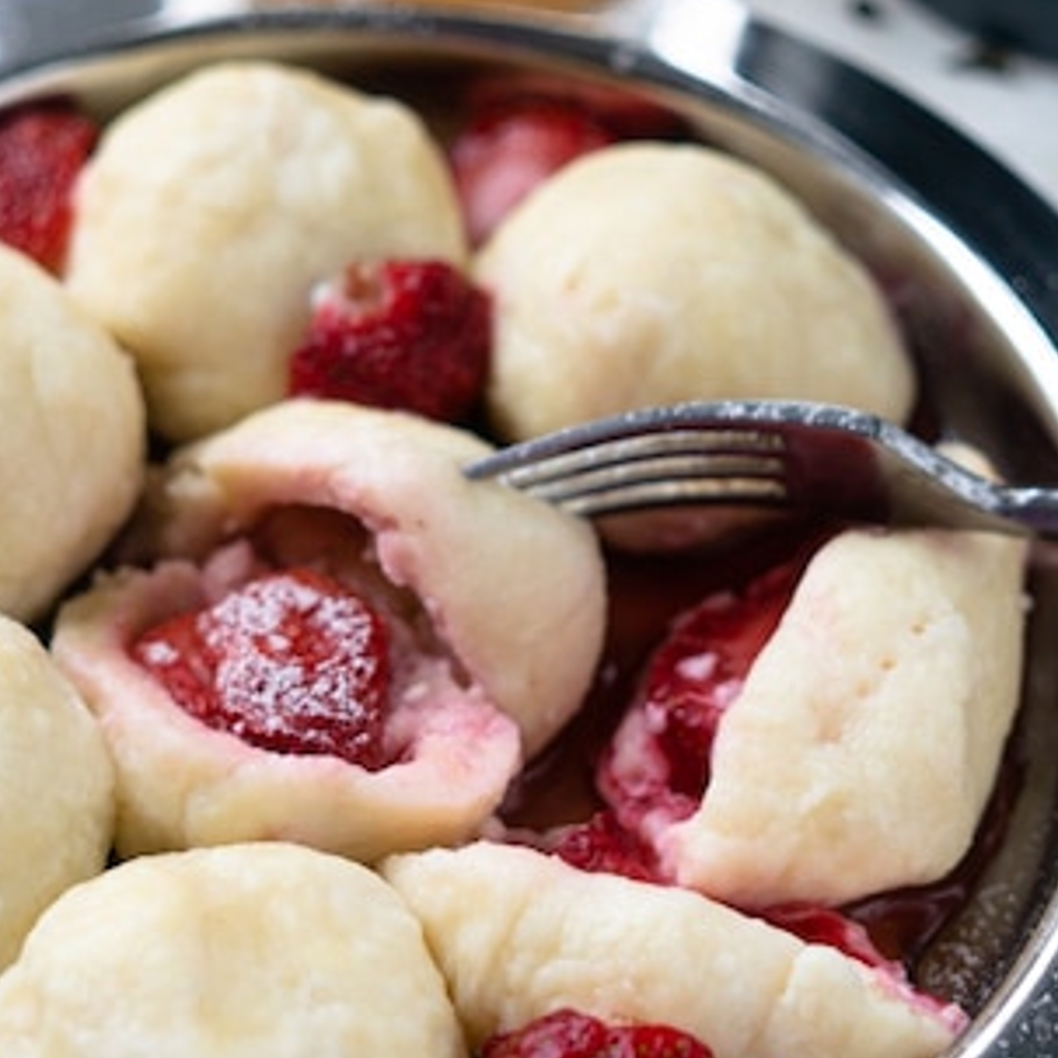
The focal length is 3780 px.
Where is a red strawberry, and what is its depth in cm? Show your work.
Position in the image: (689, 696)
Opposite edges: (619, 815), (773, 567)
Size in pixels = √((773 - 619)² + (815 - 567)²) = 292 px
Actual size ≈ 3.2 cm
Distance from the camera = focal length × actual size / size in pixels = 3780 × 3.2 / 292 = 41.4 cm
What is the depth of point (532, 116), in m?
0.471
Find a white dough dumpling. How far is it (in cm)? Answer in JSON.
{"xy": [672, 975], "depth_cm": 37.6}
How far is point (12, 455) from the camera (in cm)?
41.1
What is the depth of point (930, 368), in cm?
45.4
